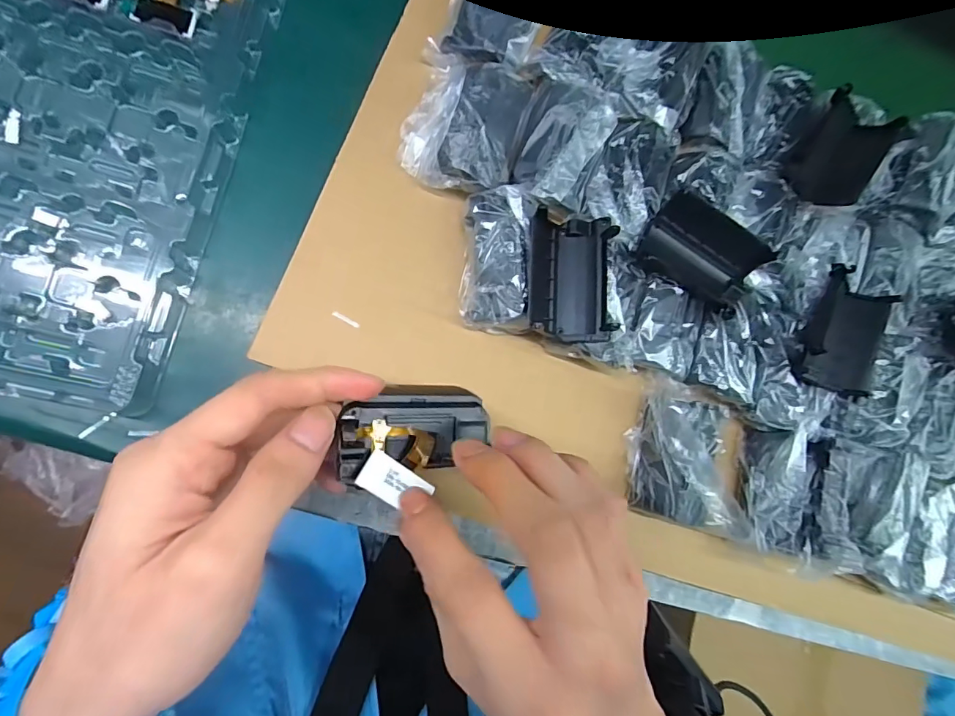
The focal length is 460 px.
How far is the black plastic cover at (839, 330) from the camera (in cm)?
28.6
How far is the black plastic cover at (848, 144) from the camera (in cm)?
29.9
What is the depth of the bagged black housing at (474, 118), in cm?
26.8
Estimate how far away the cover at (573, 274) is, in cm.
25.9
